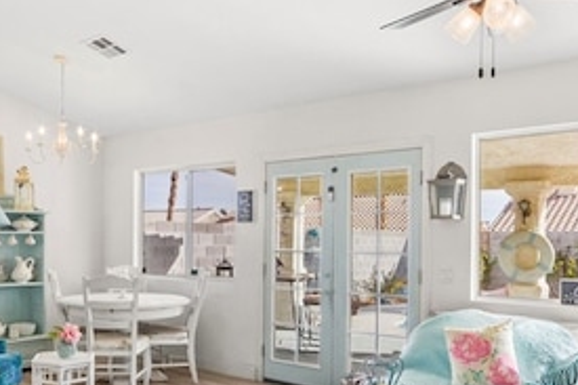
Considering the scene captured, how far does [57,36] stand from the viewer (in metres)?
4.31

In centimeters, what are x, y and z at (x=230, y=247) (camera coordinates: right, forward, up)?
(-59, 565, -55)

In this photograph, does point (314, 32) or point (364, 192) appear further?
point (364, 192)

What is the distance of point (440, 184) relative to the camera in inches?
172

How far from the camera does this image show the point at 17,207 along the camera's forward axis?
5278mm

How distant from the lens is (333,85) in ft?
15.7

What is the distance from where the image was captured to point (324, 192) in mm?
5074

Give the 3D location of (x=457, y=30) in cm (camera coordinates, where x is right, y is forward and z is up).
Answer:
(64, 241, 61)

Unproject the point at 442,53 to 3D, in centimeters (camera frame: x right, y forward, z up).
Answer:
(100, 413, 91)

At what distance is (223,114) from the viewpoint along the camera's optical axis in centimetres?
559

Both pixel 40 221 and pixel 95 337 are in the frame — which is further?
pixel 40 221

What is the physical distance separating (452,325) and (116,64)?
10.5 ft

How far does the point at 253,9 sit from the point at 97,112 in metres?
2.72

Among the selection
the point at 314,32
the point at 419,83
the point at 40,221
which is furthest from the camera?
the point at 40,221

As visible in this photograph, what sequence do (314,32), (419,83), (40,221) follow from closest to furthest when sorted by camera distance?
(314,32)
(419,83)
(40,221)

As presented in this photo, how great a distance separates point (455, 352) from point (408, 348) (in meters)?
0.34

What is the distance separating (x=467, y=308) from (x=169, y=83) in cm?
296

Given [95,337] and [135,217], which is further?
[135,217]

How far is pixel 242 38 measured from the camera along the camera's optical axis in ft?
13.5

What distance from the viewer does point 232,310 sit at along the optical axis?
5442mm

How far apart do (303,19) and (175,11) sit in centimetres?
82

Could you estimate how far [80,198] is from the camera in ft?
20.3

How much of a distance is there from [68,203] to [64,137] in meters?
1.77
